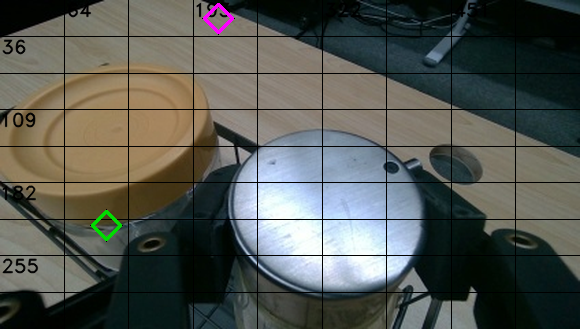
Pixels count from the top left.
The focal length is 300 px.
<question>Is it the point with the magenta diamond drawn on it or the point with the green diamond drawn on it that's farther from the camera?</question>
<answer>The point with the magenta diamond drawn on it.</answer>
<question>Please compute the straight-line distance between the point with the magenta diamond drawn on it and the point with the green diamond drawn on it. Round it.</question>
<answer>41 cm.</answer>
